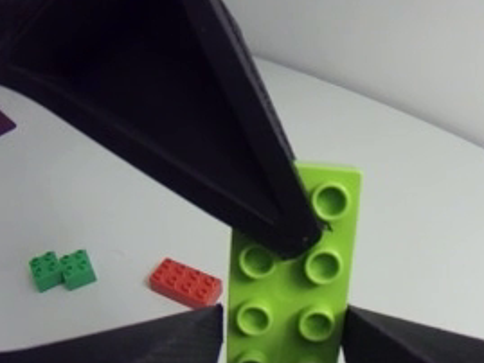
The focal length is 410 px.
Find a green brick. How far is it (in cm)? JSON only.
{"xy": [76, 263], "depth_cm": 36.8}
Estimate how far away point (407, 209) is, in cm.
51.2
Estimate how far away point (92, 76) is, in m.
0.083
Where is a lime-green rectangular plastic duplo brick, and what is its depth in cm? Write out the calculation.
Pixel: (288, 292)
Edge pixels: (230, 267), (348, 281)
Span in pixels = √((348 - 230)² + (281 - 267)²) = 119 px
Actual span ≈ 3.0 cm
Distance = focal length · actual span / span in pixels = 410 · 3.0 / 119 = 10.3 cm
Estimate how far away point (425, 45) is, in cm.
65.6
